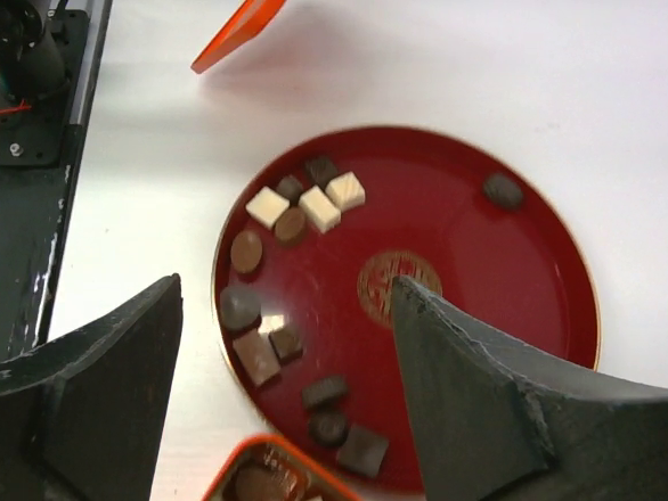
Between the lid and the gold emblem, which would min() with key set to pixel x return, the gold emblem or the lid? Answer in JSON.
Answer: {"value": "the lid"}
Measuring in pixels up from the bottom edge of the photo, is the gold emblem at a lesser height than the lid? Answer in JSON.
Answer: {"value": "yes"}
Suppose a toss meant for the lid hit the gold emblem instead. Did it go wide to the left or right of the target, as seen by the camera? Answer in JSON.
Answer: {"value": "right"}
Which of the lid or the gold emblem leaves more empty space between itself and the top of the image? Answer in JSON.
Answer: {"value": "the gold emblem"}
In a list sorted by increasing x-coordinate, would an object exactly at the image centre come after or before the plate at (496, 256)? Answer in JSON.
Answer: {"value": "before"}
